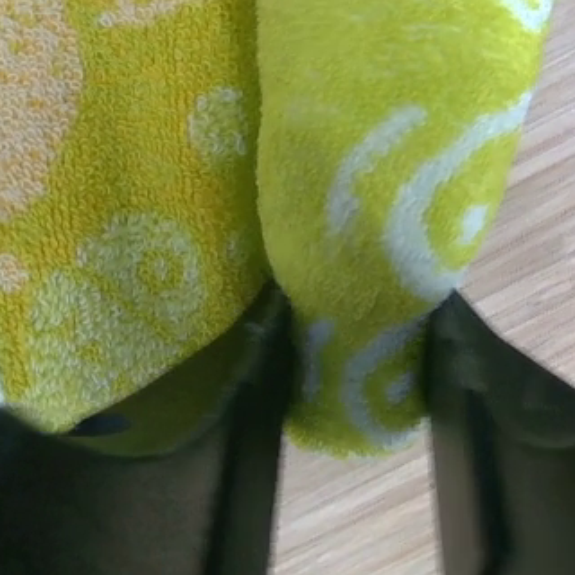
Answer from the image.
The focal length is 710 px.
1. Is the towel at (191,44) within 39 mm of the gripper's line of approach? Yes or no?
no
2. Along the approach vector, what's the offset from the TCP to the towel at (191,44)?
approx. 18 mm
